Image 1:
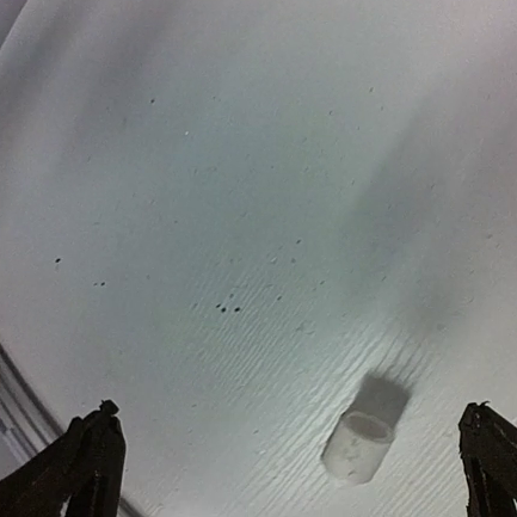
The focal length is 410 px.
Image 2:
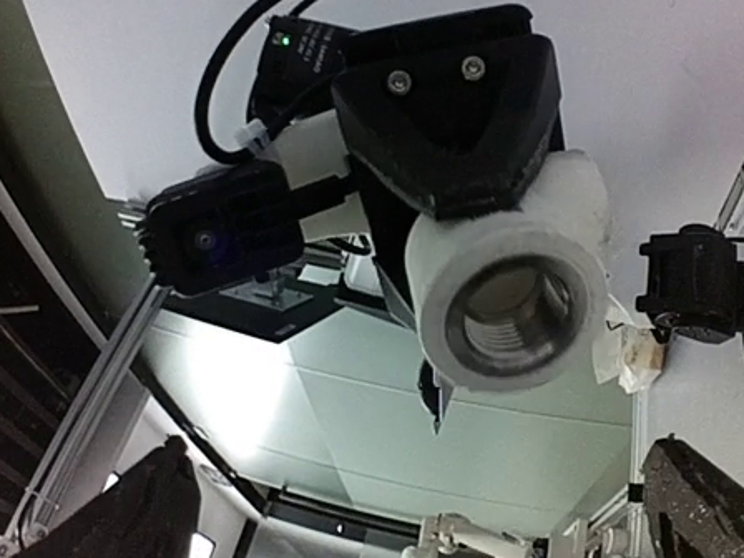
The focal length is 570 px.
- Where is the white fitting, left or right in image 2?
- Right
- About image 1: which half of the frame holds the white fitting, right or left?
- Right
